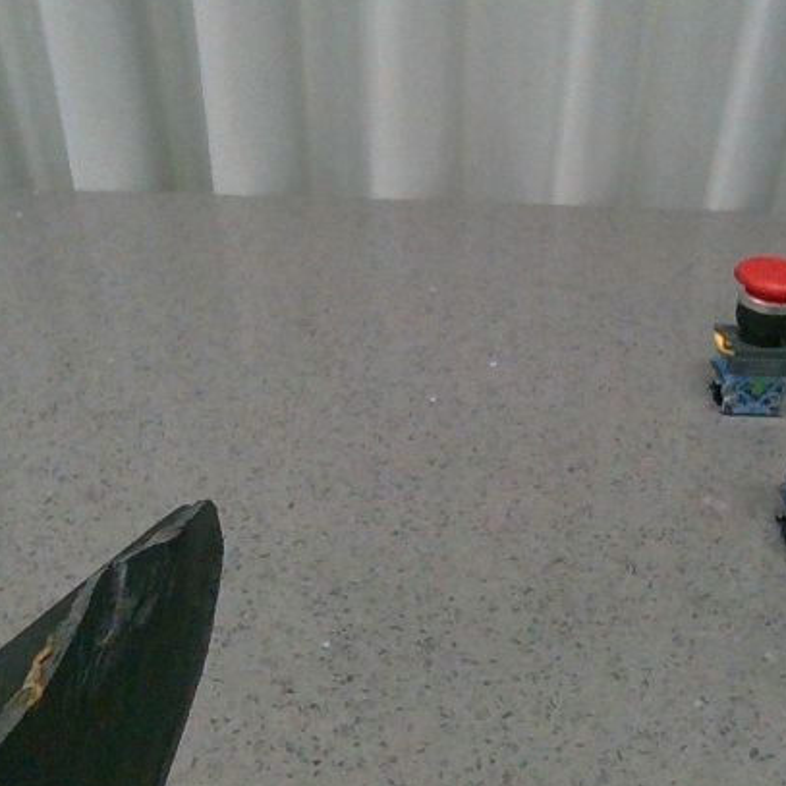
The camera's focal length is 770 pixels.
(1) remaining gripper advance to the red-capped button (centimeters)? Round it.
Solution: about 26 cm
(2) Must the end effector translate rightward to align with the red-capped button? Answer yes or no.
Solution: yes
